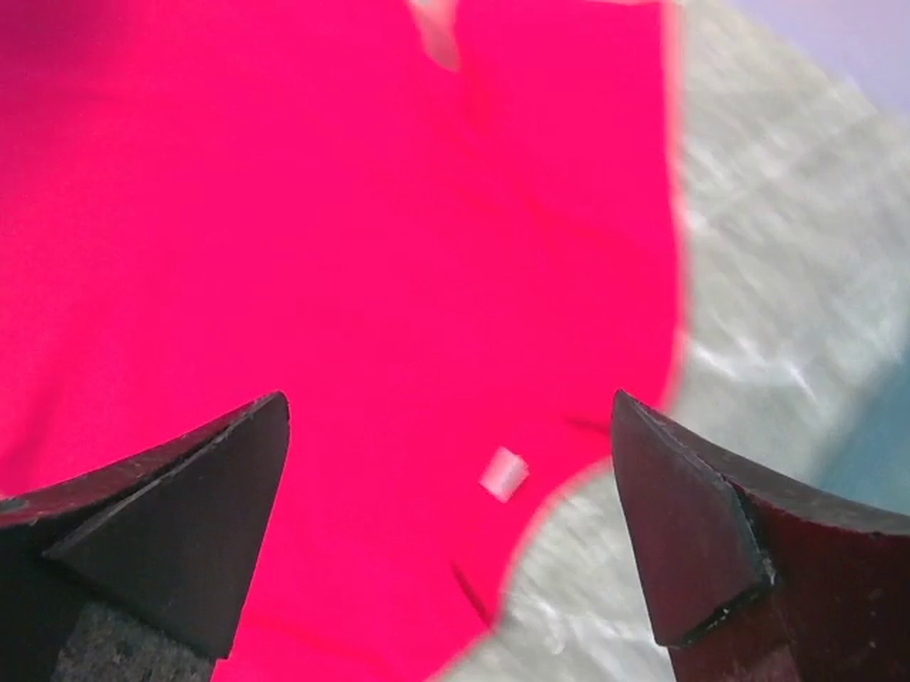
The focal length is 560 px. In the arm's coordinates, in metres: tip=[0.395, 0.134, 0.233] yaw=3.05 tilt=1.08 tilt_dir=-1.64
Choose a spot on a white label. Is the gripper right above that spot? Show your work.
White label: pixel (506, 472)
Going straight down, the gripper lands at: (479, 435)
Offset right in the image ≈ 0.017 m
Offset up in the image ≈ -0.023 m
Image right, in the arm's axes = (cos(yaw), sin(yaw)) = (cos(3.05), sin(3.05)) = (-0.996, 0.091)
Image up, in the arm's axes = (-sin(yaw), cos(yaw)) = (-0.091, -0.996)
Move = offset right · image right + offset up · image up = 0.017 · (-0.996, 0.091) + (-0.023) · (-0.091, -0.996) = (-0.015, 0.024) m
New position = tip + move = (0.395, 0.134) + (-0.015, 0.024) = (0.380, 0.158) m
Length of the move = √((-0.015)² + 0.024²) = 0.028 m
Lined up (within 0.02 m)? 0.028 ≥ 0.02, so no
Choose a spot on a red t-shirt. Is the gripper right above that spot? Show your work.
Red t-shirt: pixel (258, 199)
Going straight down, the gripper lands at: (479, 435)
Offset right in the image ≈ -0.156 m
Offset up in the image ≈ 0.163 m
Image right, in the arm's axes = (cos(yaw), sin(yaw)) = (cos(3.05), sin(3.05)) = (-0.996, 0.091)
Image up, in the arm's axes = (-sin(yaw), cos(yaw)) = (-0.091, -0.996)
Move = offset right · image right + offset up · image up = -0.156 · (-0.996, 0.091) + 0.163 · (-0.091, -0.996) = (0.141, -0.177) m
New position = tip + move = (0.395, 0.134) + (0.141, -0.177) = (0.536, -0.043) m
Length of the move = √(0.141² + (-0.177)²) = 0.226 m
Lined up (within 0.02 m)? 0.226 ≥ 0.02, so no
